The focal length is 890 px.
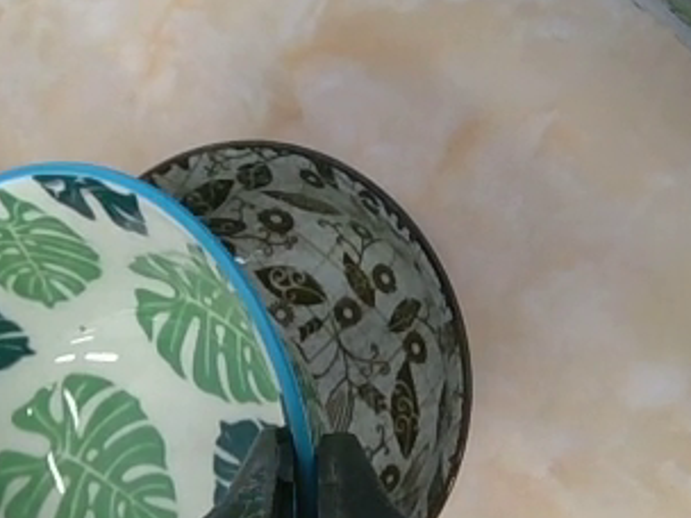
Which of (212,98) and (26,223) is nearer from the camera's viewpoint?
(26,223)

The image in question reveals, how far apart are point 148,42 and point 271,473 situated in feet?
0.707

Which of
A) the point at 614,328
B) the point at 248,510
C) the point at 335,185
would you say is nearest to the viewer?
the point at 248,510

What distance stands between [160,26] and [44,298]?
0.137 m

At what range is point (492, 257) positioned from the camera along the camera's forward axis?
25.1 cm

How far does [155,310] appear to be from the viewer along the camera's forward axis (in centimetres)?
19.2

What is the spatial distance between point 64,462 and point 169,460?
2.5cm

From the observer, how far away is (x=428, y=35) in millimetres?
264

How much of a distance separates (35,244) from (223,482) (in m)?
0.064

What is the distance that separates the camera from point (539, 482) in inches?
9.44

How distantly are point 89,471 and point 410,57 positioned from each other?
0.483 feet

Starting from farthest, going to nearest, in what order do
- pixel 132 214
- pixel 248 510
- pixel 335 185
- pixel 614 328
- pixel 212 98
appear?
1. pixel 212 98
2. pixel 614 328
3. pixel 335 185
4. pixel 132 214
5. pixel 248 510

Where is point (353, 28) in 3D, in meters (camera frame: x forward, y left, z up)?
(0.273, -0.002, 0.069)

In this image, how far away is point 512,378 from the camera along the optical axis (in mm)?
245

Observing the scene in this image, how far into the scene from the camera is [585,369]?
0.238 m

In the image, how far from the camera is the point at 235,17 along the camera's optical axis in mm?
290

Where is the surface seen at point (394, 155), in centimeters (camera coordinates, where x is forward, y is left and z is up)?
(26.5, -1.4, 3.0)

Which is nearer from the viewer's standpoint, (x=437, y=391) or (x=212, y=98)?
(x=437, y=391)

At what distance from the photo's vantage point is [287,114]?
0.280 m

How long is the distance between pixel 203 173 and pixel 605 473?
13.1 centimetres

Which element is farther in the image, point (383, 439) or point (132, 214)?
point (383, 439)

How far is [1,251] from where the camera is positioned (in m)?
0.183

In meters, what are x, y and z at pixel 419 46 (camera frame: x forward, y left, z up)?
(0.265, -0.021, 0.061)
